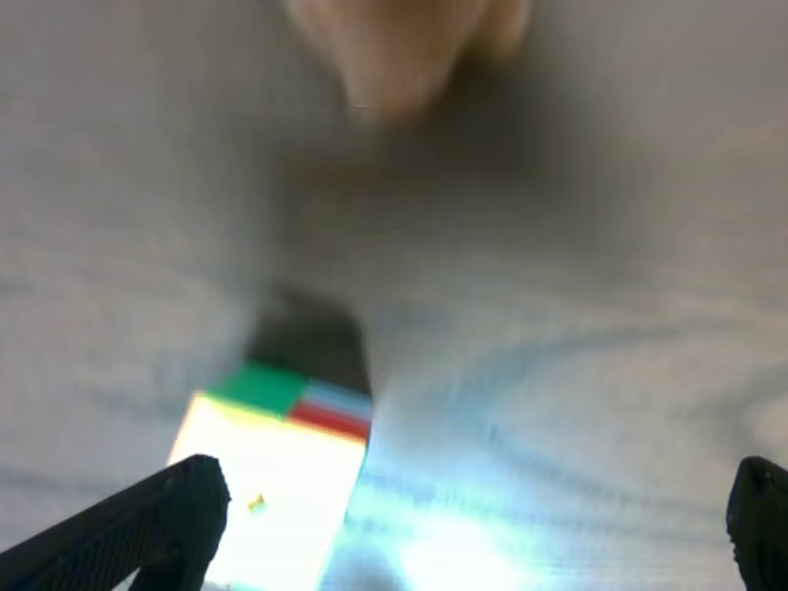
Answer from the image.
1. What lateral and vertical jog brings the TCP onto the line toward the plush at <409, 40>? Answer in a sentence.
The offset is 17mm left and 71mm up.
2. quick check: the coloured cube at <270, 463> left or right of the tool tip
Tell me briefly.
Hmm, left.
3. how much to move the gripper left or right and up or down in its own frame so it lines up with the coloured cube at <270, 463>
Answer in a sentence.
It's 56mm left and 37mm down in the gripper's frame.
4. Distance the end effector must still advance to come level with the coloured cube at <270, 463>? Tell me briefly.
44mm.
